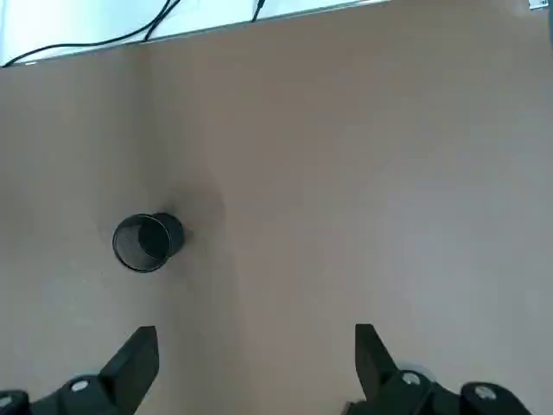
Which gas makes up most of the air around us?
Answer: Nitrogen
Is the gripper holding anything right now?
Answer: No, nothing is held in the gripper.
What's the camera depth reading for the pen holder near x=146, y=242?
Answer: 59.3 cm.
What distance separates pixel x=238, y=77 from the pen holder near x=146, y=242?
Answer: Around 33.5 cm.
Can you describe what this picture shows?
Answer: A dark, round, open-topped container stands on a plain beige surface, with black gripper parts at the bottom and dark cables on a white area at the top left.
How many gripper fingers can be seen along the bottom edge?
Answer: Two
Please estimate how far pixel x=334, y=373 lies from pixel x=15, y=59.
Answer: It comes to 80.6 cm.
